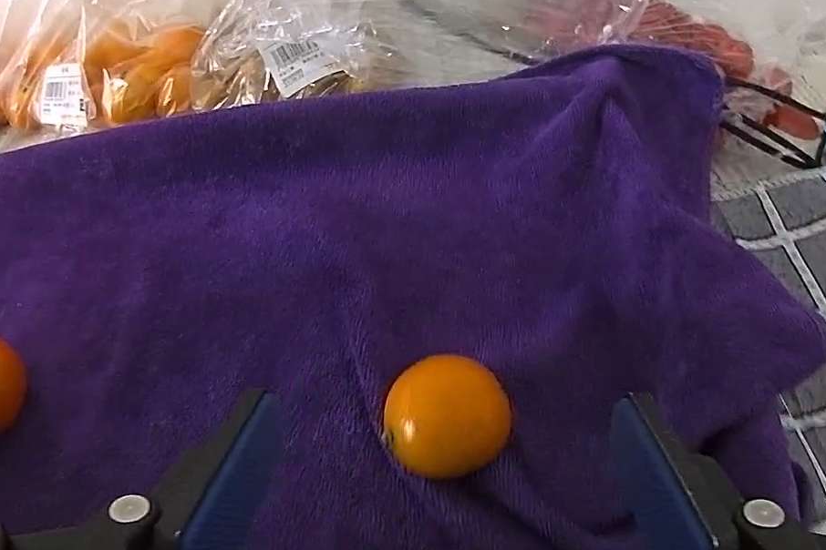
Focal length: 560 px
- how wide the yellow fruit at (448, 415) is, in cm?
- The physical width of the yellow fruit at (448, 415) comes out to 3.4 centimeters.
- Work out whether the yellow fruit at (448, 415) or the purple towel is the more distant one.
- Given the yellow fruit at (448, 415) and the purple towel, the farther one from the lens is the purple towel.
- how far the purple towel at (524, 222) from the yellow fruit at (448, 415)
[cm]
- Between the purple towel at (524, 222) and the yellow fruit at (448, 415), the distance is 9.8 centimeters.
